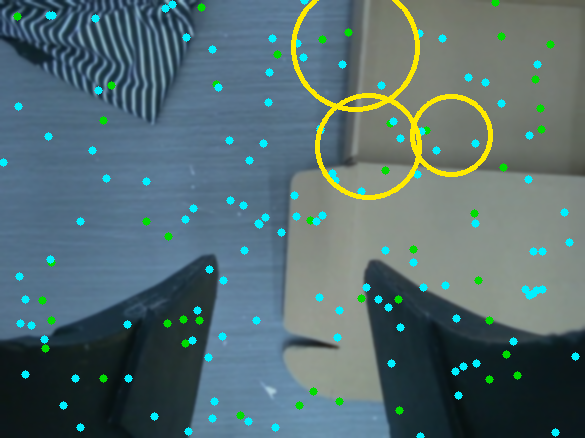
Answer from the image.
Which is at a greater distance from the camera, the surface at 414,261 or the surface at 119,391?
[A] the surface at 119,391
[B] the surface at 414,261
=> B
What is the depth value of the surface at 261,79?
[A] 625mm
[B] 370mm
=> B
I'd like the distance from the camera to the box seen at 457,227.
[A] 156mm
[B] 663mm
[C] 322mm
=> C
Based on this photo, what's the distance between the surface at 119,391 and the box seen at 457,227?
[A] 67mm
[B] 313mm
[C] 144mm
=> B
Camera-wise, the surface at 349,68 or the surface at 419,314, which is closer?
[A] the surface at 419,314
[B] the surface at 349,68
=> A
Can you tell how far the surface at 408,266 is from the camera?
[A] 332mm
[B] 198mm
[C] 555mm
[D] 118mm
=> A
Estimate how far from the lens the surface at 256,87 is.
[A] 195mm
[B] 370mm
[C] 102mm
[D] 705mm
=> B
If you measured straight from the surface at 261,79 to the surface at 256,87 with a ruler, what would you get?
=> 9mm.
